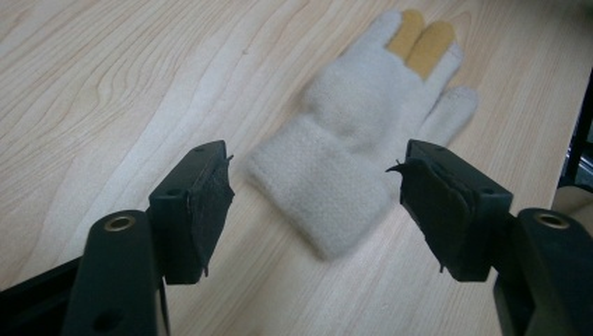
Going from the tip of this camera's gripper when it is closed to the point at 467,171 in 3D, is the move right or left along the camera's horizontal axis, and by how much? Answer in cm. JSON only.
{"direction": "right", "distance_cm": 4.2}

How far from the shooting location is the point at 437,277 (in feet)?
0.582

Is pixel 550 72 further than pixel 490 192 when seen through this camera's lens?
Yes

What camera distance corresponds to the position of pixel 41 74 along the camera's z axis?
0.179m

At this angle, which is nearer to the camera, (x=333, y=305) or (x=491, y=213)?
(x=491, y=213)

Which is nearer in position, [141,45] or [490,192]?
[490,192]

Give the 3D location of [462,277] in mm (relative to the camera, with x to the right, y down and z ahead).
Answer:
(43, 29, 79)

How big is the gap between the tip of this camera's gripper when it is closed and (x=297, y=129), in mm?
68

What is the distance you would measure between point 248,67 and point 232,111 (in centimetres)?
3.5

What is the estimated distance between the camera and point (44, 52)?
0.184 metres

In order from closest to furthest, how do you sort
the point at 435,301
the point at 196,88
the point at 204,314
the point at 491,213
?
the point at 491,213, the point at 204,314, the point at 435,301, the point at 196,88

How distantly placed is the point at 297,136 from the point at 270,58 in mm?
73

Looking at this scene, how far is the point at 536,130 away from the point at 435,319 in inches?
6.54

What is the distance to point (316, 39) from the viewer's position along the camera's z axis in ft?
0.734

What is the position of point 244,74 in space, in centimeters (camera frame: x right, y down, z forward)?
(-3.5, -6.2, 20.3)

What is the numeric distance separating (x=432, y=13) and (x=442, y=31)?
38 mm

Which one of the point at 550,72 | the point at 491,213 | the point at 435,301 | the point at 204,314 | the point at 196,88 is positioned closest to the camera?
the point at 491,213

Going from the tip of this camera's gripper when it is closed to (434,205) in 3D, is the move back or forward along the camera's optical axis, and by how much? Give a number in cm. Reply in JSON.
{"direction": "back", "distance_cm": 2.1}

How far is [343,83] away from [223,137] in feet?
0.257

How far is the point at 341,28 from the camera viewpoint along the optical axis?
232 millimetres

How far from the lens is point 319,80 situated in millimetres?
177

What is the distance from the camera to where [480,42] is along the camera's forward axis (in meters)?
0.254

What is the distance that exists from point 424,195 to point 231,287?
11.1 cm

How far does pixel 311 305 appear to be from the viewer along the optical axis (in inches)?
6.31

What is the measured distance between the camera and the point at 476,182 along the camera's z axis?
0.251 ft

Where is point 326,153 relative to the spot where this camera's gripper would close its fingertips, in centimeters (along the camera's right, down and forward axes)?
(1.2, -0.4, 6.3)

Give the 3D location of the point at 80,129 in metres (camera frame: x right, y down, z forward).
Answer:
(-0.123, -0.022, 0.171)
